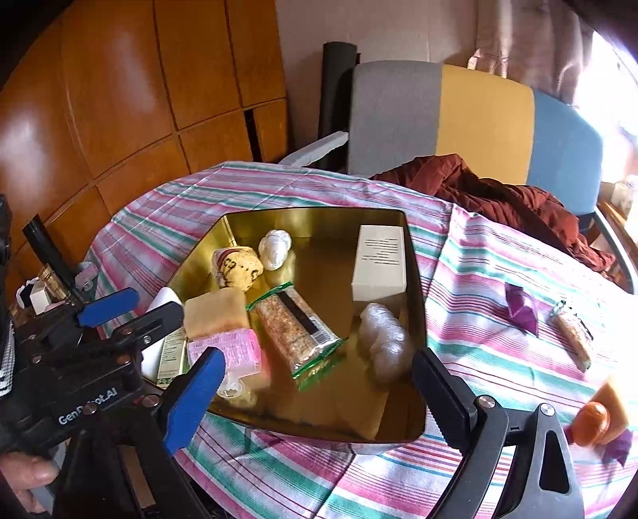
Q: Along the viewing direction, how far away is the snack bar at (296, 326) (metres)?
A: Roughly 0.223 m.
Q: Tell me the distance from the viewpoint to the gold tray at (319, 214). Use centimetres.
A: It's about 33.1 cm away.
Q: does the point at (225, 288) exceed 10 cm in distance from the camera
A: yes
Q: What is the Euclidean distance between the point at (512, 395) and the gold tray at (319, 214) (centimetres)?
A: They're about 32.4 cm apart.
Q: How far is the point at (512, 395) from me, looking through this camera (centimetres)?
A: Roughly 16.3 cm from the viewpoint.
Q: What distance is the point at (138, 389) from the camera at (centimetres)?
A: I'd estimate 7.6 cm.
